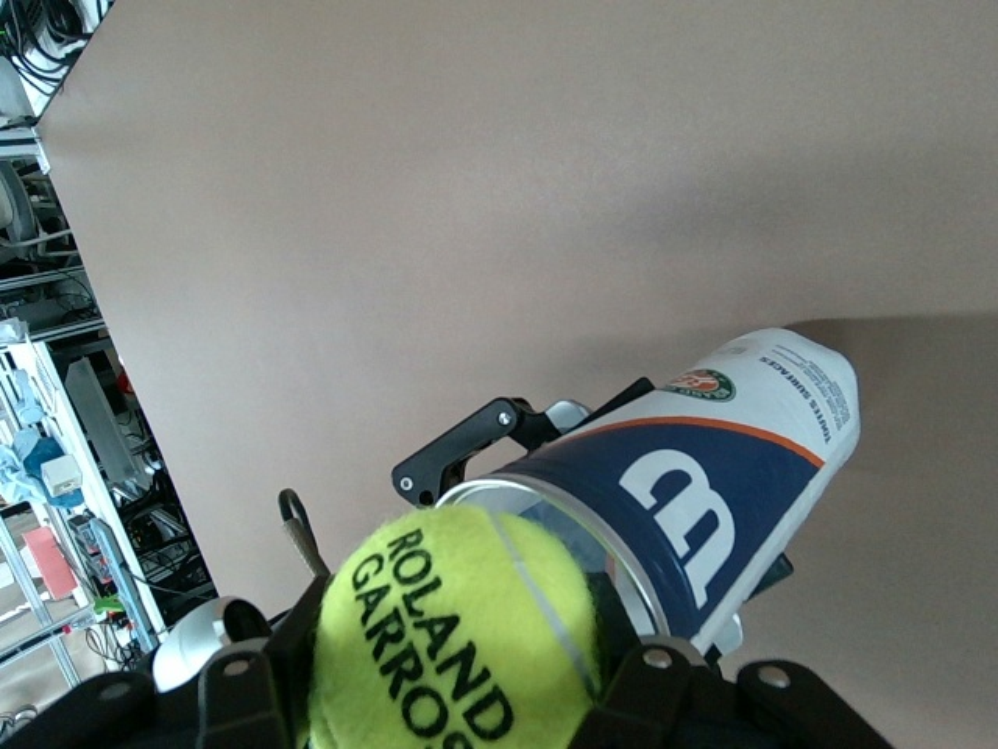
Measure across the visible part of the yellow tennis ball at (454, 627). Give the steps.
Actual size ≈ 5.5 cm
Endpoints: (318, 627), (596, 627)
Apparent size = 596 − 318 = 278 px
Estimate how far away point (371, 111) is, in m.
0.429
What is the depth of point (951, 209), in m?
0.231
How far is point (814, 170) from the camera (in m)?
0.257
